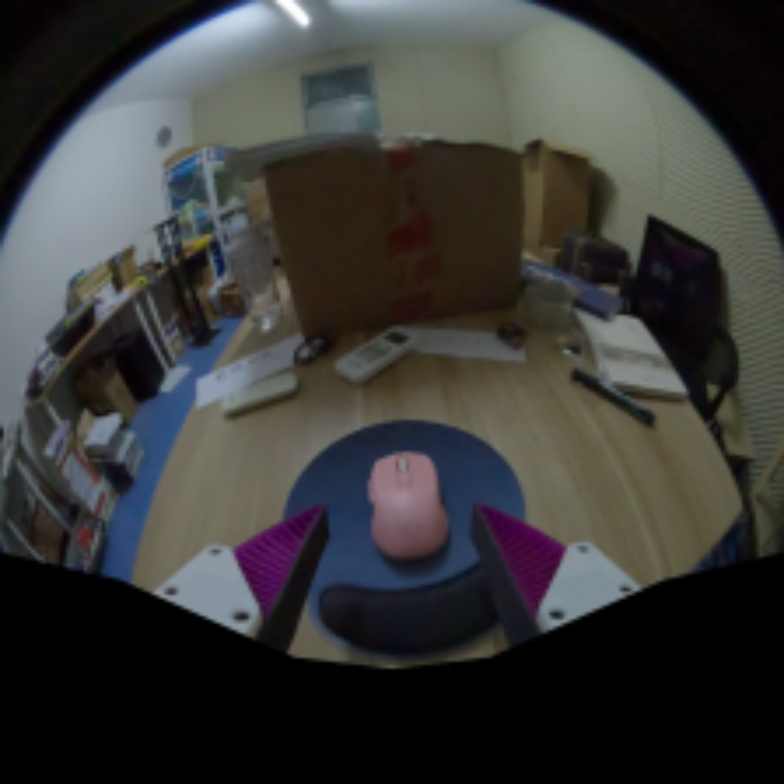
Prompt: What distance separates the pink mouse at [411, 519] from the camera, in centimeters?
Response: Estimated at 22.3 cm.

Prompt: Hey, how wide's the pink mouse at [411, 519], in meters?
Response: That'd be about 0.051 m.

